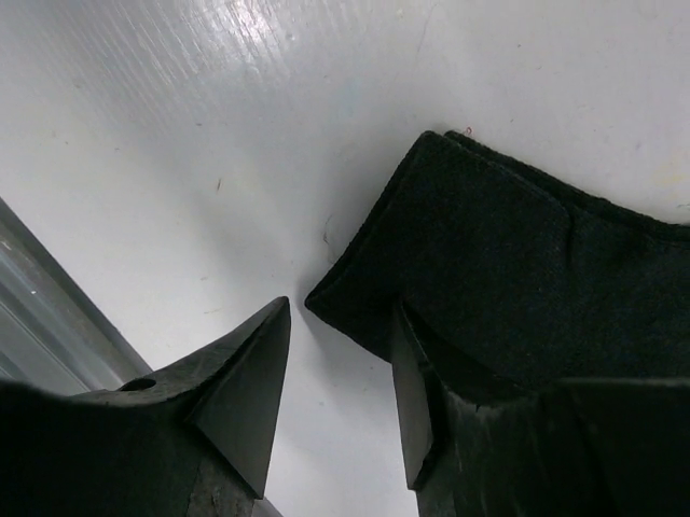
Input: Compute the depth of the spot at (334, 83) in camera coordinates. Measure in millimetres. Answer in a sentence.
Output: I'd estimate 123 millimetres.
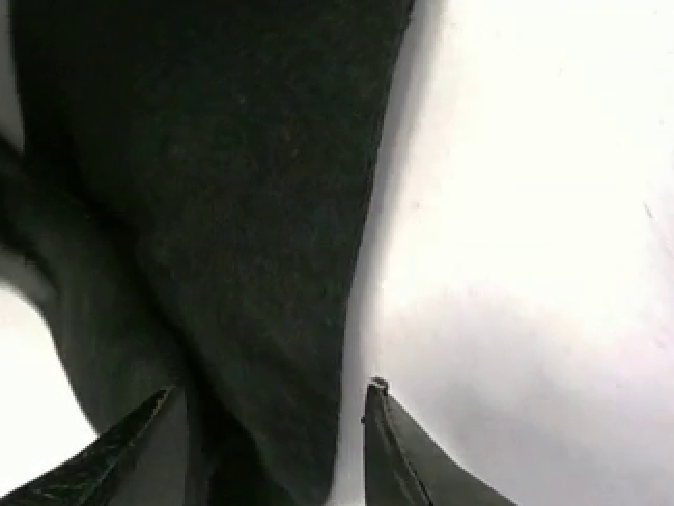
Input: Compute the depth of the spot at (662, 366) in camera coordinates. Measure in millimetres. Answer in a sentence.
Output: I'd estimate 158 millimetres.
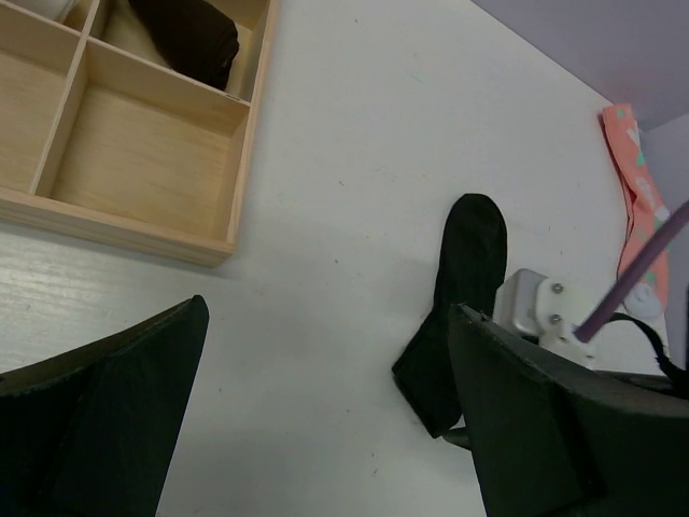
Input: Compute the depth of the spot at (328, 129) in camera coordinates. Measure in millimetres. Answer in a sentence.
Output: I'd estimate 399 millimetres.
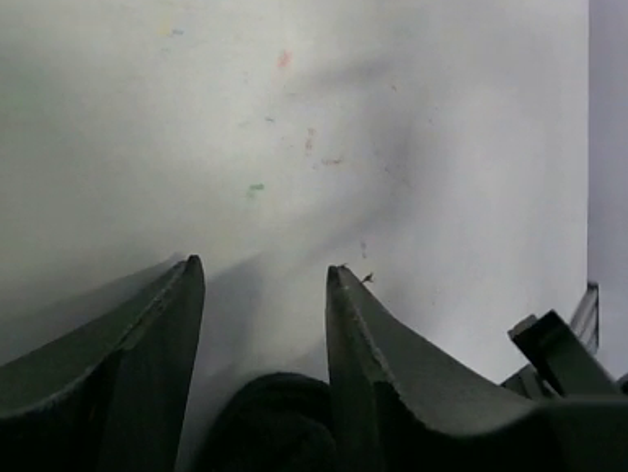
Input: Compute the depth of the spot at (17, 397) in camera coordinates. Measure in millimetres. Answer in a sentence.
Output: I'd estimate 70 millimetres.
